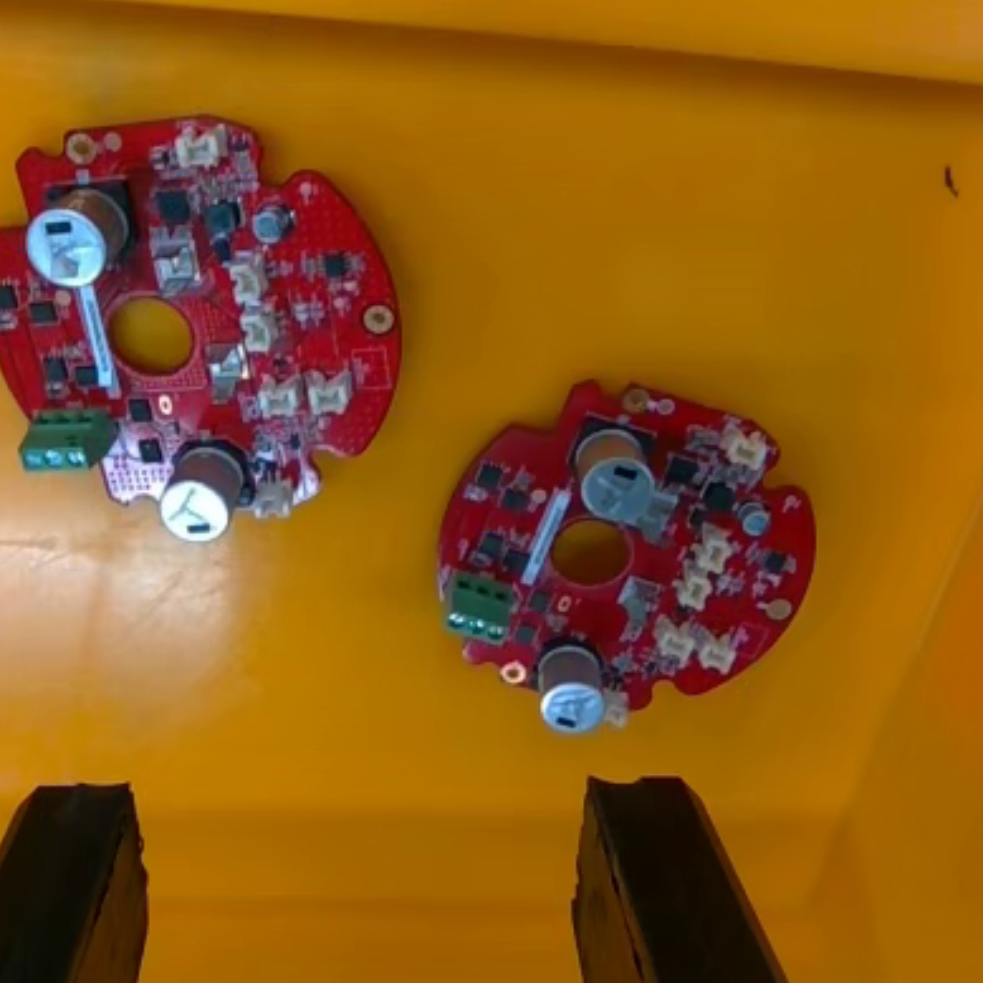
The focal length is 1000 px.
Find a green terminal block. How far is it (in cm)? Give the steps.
Position in the image: (56, 438)
Opposite edges: (24, 440), (112, 440)
Size in the image = 112 - 24 = 88 px
Physical size ≈ 1.9 cm
Depth = focal length · physical size / size in the image = 1000 · 1.9 / 88 = 21.6 cm
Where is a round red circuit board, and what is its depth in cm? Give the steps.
Position in the image: (706, 567)
Opposite edges: (459, 485), (793, 615)
Size in the image = √((793 - 459)² + (615 - 485)²) = 358 px
Physical size ≈ 9.1 cm
Depth = focal length · physical size / size in the image = 1000 · 9.1 / 358 = 25.4 cm
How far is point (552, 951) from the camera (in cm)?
30.8
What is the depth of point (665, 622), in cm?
24.9
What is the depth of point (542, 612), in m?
0.256
